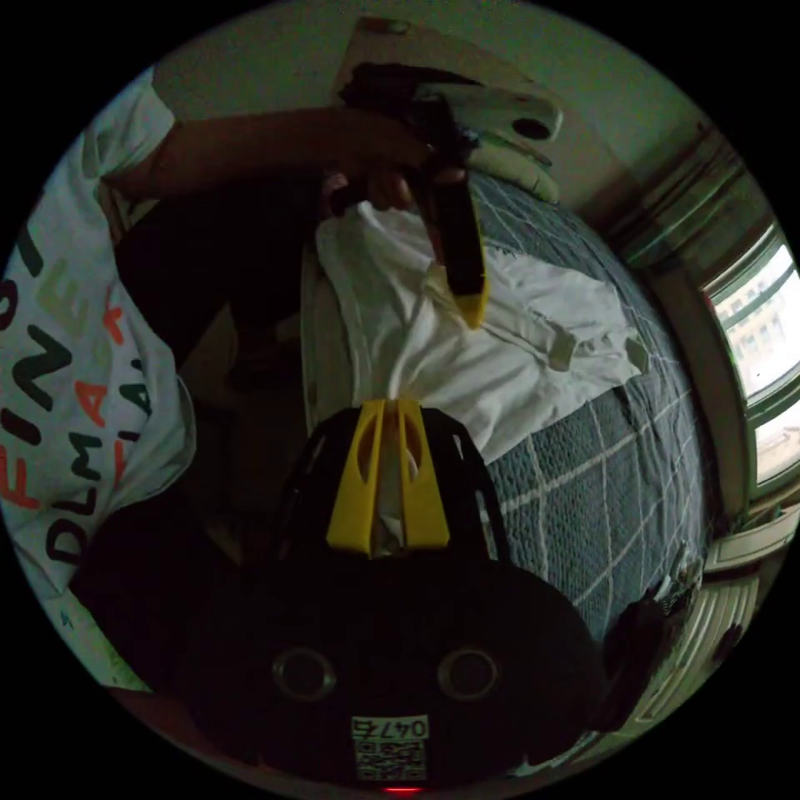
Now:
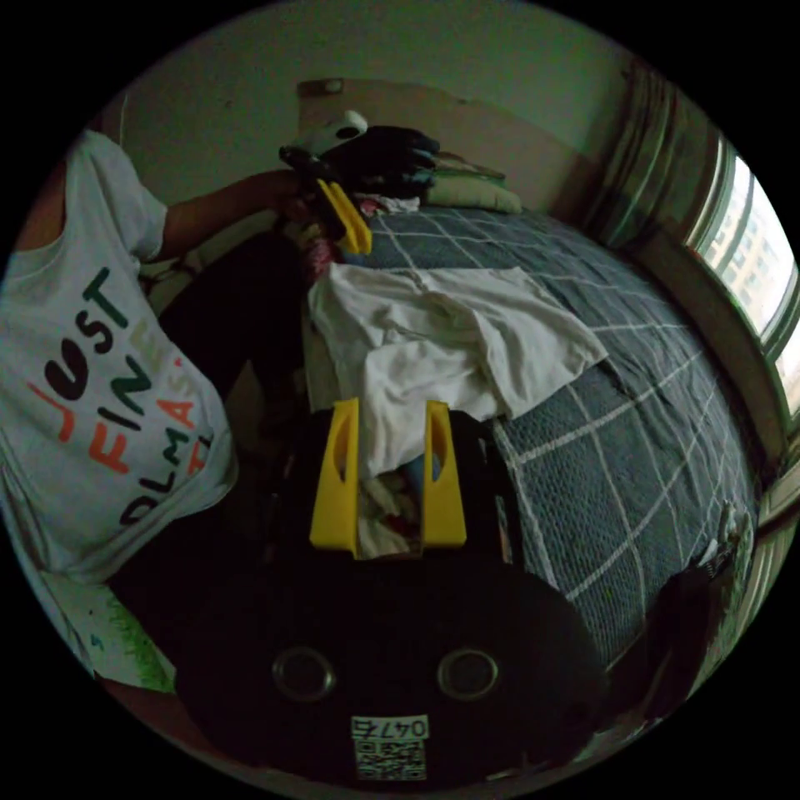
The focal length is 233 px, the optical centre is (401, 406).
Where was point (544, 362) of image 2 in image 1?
[581, 375]
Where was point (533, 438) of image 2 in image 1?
[560, 465]
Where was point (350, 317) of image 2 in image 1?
[380, 271]
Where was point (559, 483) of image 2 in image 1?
[570, 513]
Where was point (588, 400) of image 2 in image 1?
[604, 426]
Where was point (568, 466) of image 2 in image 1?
[580, 496]
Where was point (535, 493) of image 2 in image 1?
[550, 523]
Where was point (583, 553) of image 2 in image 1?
[574, 581]
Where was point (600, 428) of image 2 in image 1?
[609, 458]
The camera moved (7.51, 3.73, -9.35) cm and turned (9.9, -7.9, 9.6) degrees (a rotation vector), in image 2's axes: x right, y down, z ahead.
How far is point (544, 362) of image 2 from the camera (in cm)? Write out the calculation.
Match in image 1: (581, 375)
Lens distortion: too large to triangulate
Estimated depth: about 40.2 cm
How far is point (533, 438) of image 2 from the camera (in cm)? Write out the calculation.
Match in image 1: (560, 465)
Lens distortion: too large to triangulate
Estimated depth: about 33.7 cm
